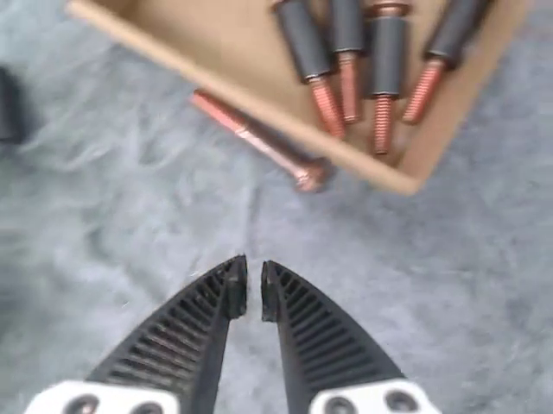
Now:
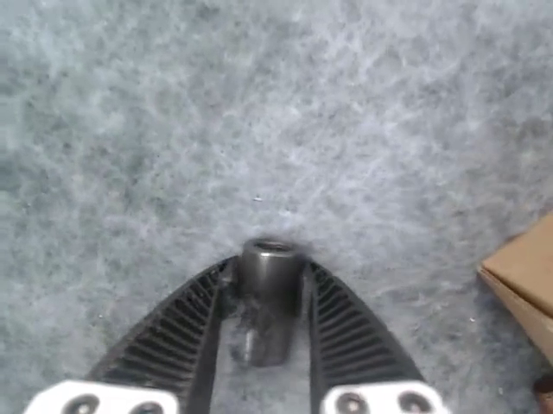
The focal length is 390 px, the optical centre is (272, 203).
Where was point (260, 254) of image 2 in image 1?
moved
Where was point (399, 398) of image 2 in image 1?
on the gripper
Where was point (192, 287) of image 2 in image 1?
on the gripper
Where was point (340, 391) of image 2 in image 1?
on the gripper
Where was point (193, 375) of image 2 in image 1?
on the gripper
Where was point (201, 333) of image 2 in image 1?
on the gripper
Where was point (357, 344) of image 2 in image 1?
on the gripper
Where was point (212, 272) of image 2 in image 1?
on the gripper
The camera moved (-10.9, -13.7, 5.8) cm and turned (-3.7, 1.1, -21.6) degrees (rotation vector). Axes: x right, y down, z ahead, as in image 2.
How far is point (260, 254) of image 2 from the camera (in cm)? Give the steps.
In image 1: it moved, so can't triangulate
Depth by eye ≈ 11.3 cm
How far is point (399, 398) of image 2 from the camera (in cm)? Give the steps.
In image 1: it moves with the camera, so can't triangulate
Depth by eye ≈ 7.5 cm
